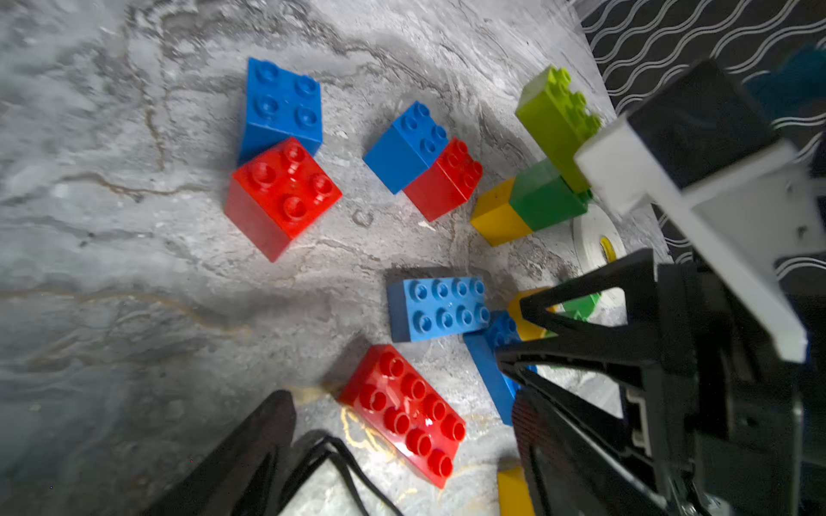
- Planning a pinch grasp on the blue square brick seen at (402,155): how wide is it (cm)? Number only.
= 3.1
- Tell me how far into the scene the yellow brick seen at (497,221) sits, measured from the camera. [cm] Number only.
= 22.3
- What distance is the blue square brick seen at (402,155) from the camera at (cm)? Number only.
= 17.1
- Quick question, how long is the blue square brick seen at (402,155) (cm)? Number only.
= 4.7
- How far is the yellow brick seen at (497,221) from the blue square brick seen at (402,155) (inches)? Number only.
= 3.7
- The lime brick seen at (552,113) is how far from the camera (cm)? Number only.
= 15.5
